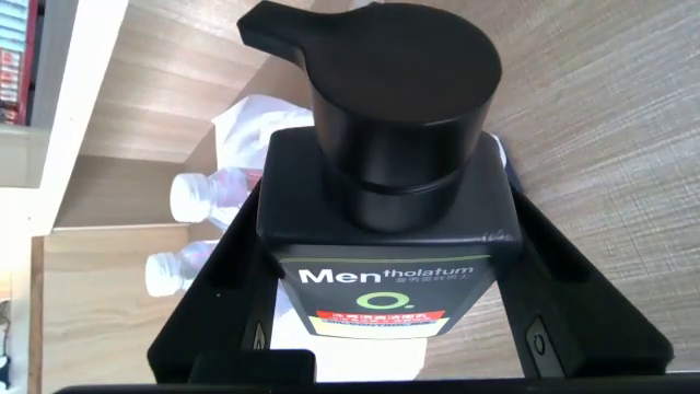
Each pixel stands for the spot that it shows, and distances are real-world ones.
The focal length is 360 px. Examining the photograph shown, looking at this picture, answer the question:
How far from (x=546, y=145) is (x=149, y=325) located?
0.69 metres

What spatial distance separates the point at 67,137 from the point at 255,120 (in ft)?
0.64

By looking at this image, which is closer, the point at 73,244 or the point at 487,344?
the point at 487,344

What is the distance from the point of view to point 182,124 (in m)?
0.61

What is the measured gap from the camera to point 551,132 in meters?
0.26

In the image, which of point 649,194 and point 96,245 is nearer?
point 649,194

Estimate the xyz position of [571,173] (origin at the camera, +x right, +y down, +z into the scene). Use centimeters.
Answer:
(16.0, -1.6, 24.6)

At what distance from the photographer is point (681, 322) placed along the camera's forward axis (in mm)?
205

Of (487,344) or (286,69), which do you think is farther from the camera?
(286,69)

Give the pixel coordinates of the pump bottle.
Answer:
(382,197)

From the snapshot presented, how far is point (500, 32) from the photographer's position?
28.0 centimetres

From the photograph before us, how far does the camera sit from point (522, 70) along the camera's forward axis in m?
0.27

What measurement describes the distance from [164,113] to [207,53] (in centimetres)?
16.4

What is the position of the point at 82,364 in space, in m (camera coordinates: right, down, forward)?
(-0.422, 0.273, 0.564)

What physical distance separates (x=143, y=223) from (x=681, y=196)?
2.467 feet

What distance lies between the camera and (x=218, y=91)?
542 millimetres

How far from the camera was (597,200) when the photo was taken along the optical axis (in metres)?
0.23

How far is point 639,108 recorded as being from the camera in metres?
0.22
